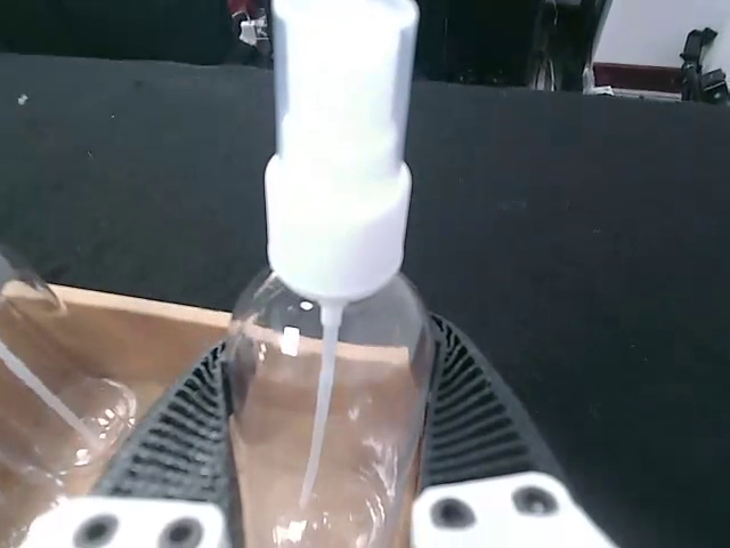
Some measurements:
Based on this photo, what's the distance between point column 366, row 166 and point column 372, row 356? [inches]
1.6

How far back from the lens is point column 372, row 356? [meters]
0.102

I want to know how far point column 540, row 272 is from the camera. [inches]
9.3

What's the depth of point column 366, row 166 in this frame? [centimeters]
7.9

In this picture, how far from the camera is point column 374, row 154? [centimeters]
7.8

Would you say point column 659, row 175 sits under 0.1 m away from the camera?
No

